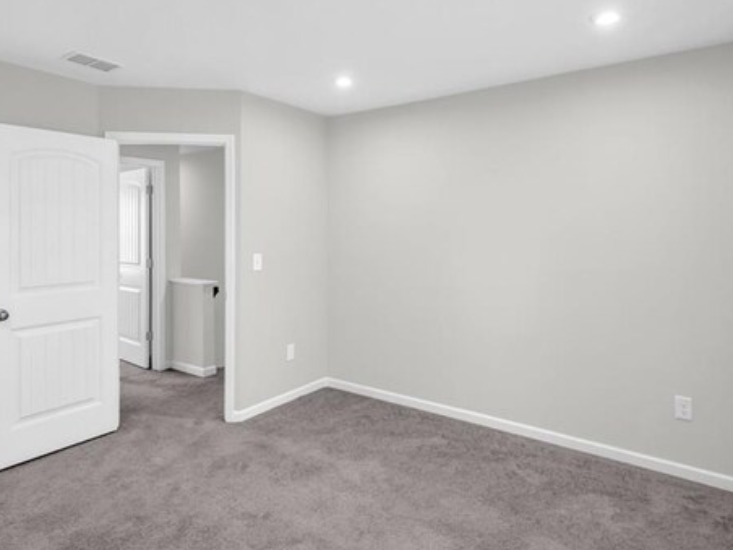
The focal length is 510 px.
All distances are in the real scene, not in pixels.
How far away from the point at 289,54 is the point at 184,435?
2.58m

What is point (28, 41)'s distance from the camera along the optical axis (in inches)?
104

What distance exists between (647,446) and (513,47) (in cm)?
245

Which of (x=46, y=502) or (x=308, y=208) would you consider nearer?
(x=46, y=502)

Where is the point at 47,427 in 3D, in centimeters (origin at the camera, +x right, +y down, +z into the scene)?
(-199, 95, 318)

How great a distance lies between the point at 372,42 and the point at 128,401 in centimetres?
335

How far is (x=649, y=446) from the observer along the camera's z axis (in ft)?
10.4

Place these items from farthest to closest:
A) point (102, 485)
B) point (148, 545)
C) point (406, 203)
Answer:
point (406, 203) → point (102, 485) → point (148, 545)

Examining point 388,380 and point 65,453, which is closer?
point 65,453

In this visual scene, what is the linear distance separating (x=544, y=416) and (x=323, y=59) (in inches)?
107

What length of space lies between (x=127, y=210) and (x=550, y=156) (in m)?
4.07

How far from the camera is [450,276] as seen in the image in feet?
12.9

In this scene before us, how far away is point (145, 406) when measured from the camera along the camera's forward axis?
4.07 m

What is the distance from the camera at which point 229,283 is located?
3.75 metres

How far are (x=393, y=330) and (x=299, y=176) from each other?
4.90 ft

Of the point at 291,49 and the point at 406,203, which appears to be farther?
the point at 406,203

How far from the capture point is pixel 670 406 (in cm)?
308

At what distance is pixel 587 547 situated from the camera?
2.39 m

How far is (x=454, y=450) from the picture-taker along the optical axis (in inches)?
134

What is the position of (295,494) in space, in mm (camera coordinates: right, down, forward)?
(-382, 1162, 2801)

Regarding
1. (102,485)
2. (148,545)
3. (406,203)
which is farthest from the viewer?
(406,203)

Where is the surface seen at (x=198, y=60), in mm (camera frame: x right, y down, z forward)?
(-1019, -1298, 3006)

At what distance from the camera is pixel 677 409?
305cm
